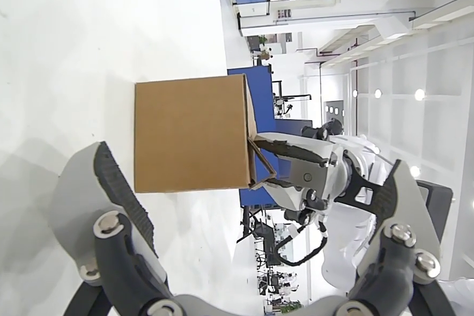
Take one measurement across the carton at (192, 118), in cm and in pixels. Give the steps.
Real size ≈ 8.1 cm
Edges: (190, 79), (197, 190)
Size in pixels = √((197 - 190)² + (190 - 79)²) = 111 px
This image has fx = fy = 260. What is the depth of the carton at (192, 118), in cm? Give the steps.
Distance from the camera = focal length · real size / size in pixels = 260 · 8.1 / 111 = 19.0 cm
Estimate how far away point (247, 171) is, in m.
0.176
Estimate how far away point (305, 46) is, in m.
7.245
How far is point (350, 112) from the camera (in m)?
7.447
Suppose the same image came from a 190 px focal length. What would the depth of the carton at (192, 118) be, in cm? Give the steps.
Distance from the camera = focal length · real size / size in pixels = 190 · 8.1 / 111 = 13.9 cm
